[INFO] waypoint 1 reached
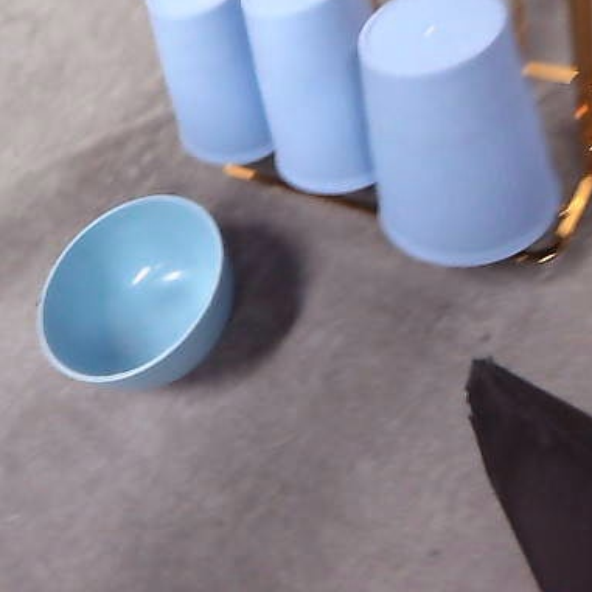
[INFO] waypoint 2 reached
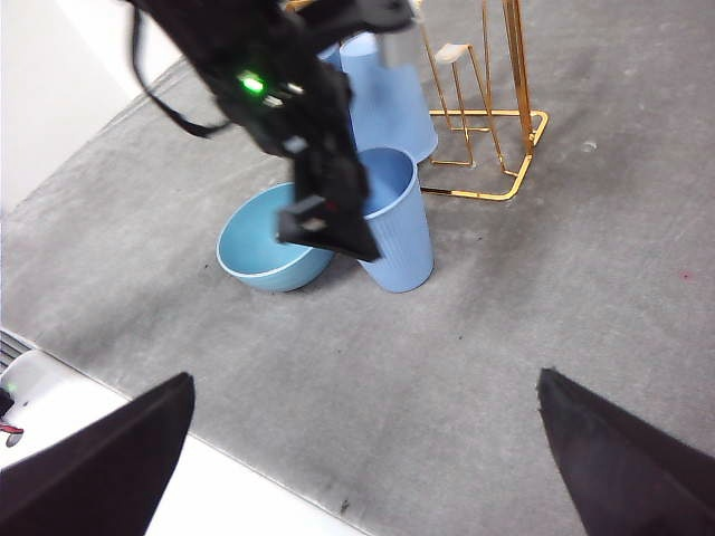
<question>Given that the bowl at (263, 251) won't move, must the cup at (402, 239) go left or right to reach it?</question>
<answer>left</answer>
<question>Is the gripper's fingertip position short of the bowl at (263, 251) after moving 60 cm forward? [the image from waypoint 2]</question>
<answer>nope</answer>
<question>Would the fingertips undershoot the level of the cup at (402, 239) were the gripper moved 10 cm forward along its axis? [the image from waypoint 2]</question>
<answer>yep</answer>
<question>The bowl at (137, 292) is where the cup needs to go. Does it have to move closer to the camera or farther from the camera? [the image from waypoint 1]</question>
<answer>farther</answer>
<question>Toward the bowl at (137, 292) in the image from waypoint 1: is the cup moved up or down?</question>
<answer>down</answer>
